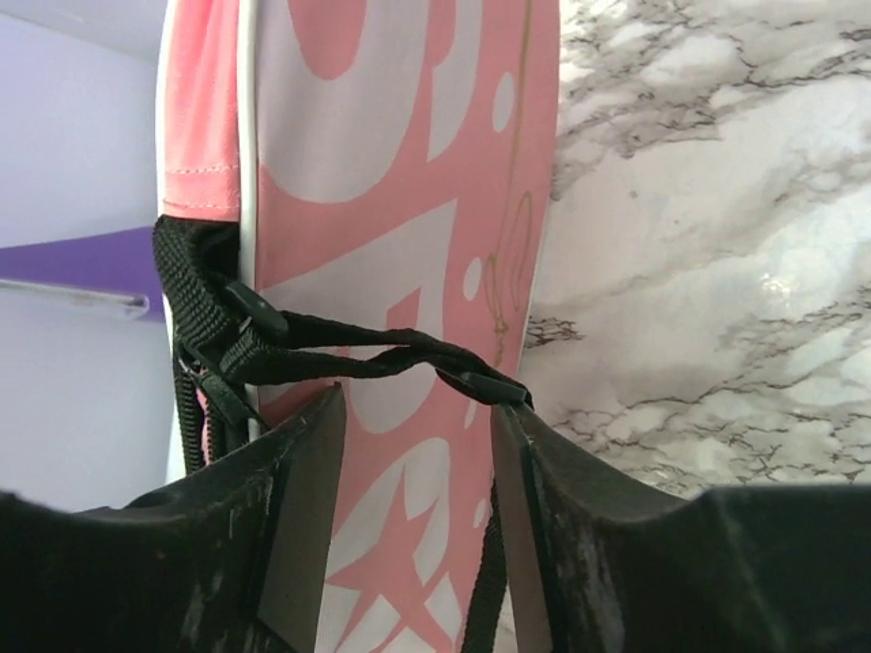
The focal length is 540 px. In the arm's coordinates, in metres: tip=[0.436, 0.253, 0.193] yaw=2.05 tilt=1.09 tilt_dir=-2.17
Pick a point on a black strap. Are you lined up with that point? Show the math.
Black strap: at (234, 343)
Going straight down, the gripper lands at: (651, 370)
Offset right in the image ≈ -0.002 m
Offset up in the image ≈ 0.016 m
Image right, in the arm's axes = (cos(yaw), sin(yaw)) = (cos(2.05), sin(2.05)) = (-0.461, 0.887)
Image up, in the arm's axes = (-sin(yaw), cos(yaw)) = (-0.887, -0.461)
Move = offset right × image right + offset up × image up = -0.002 × (-0.461, 0.887) + 0.016 × (-0.887, -0.461) = (-0.013, -0.009) m
Target = tip + move = (0.436, 0.253) + (-0.013, -0.009) = (0.423, 0.244) m
Length of the move = √((-0.013)² + (-0.009)²) = 0.016 m
Lined up (within 0.02 m)? 0.016 < 0.02, so yes
